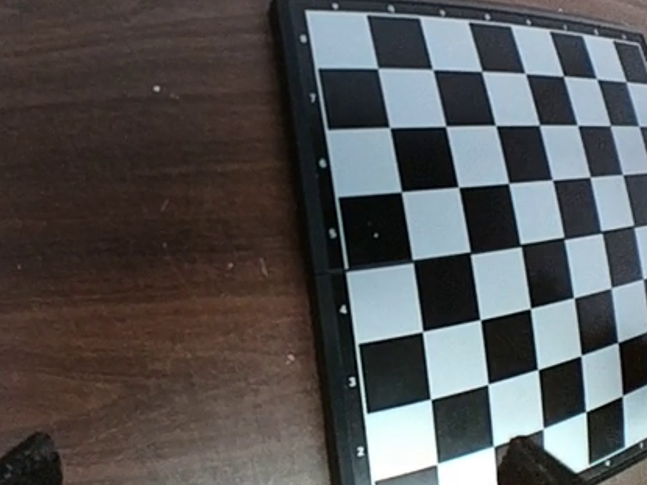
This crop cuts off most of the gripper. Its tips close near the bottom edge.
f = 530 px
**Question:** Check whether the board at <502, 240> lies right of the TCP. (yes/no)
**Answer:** yes

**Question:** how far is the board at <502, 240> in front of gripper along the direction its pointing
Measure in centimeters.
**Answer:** 15.2

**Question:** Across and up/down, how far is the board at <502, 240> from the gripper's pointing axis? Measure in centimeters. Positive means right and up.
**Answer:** 11.0, -3.2

